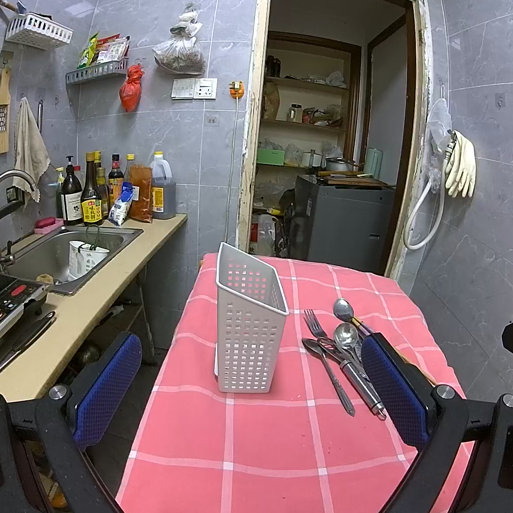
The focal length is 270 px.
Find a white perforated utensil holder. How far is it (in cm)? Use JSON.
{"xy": [249, 326], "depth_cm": 27.7}
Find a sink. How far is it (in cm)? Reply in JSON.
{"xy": [68, 252], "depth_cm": 78.0}
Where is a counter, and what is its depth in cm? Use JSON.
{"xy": [90, 304], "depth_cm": 44.7}
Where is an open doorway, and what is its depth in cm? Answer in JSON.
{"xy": [330, 151], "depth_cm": 202.6}
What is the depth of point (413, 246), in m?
0.974
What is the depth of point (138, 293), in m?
1.054
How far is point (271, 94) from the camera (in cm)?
196.6
